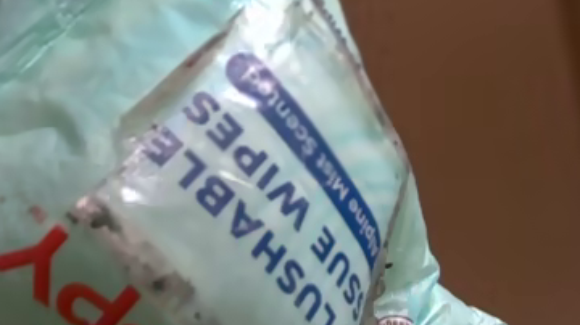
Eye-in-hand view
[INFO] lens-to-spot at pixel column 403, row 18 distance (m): 0.489
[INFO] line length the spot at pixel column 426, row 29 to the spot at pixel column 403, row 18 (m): 0.024
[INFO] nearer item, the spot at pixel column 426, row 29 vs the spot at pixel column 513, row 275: spot at pixel column 426, row 29
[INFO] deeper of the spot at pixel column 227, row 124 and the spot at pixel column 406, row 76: spot at pixel column 406, row 76
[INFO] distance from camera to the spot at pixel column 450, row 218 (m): 0.550
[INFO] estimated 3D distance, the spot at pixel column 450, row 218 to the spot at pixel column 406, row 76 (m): 0.159
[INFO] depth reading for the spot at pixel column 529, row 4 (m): 0.482
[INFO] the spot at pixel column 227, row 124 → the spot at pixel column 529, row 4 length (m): 0.491
